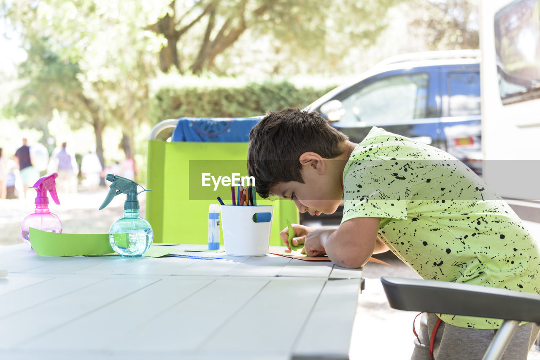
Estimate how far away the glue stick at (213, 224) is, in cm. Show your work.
Opposite edges: (214, 203), (213, 249)
Actual size ~ 15.3 cm
Size in the image = sqrt((214 - 213)**2 + (249 - 203)**2) = 46 px
Focal length ~ 490 px
Depth = focal length * actual size / size in the image = 490 * 15.3 / 46 = 163.0 cm
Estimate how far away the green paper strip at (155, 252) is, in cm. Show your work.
Opposite edges: (142, 255), (172, 250)
Actual size ~ 9.3 cm
Size in the image = sqrt((172 - 142)**2 + (255 - 250)**2) = 30 px
Depth = focal length * actual size / size in the image = 490 * 9.3 / 30 = 151.9 cm
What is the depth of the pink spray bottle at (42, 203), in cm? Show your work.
Opposite edges: (56, 172), (30, 246)
Actual size ~ 23.9 cm
Size in the image = sqrt((56 - 30)**2 + (246 - 172)**2) = 78 px
Depth = focal length * actual size / size in the image = 490 * 23.9 / 78 = 150.1 cm
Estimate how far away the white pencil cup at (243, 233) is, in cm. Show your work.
Opposite edges: (222, 230), (271, 230)
Actual size ~ 14.3 cm
Size in the image = 271 - 222 = 49 px
Depth = focal length * actual size / size in the image = 490 * 14.3 / 49 = 143.0 cm
